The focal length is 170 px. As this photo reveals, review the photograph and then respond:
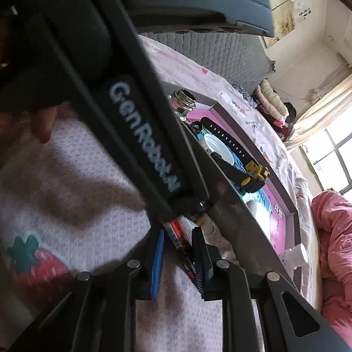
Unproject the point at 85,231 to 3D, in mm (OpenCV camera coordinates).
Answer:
(-53, 31, 82)

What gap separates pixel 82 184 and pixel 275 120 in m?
2.019

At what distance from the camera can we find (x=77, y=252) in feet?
0.237

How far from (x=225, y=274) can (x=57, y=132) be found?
145 mm

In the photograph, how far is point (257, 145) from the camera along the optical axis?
0.472m

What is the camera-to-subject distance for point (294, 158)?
2310 millimetres

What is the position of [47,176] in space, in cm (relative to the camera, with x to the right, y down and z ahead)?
(-8.3, -0.2, 8.4)

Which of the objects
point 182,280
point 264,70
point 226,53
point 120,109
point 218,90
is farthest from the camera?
point 264,70

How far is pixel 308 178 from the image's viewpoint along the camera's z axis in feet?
7.231

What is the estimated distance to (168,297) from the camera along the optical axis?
0.083 meters

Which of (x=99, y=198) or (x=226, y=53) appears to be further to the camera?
(x=226, y=53)

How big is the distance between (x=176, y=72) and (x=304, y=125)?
8.395 ft

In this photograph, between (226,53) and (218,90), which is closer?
(218,90)

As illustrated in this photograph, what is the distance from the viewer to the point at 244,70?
1145mm

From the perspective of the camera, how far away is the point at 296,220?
261 millimetres

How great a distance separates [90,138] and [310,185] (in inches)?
125.36

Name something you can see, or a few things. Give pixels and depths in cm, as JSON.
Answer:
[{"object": "tray", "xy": [240, 225], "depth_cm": 13.0}, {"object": "red-and-black lighter", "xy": [180, 241], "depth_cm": 10.4}]

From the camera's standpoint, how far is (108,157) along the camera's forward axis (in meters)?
0.121
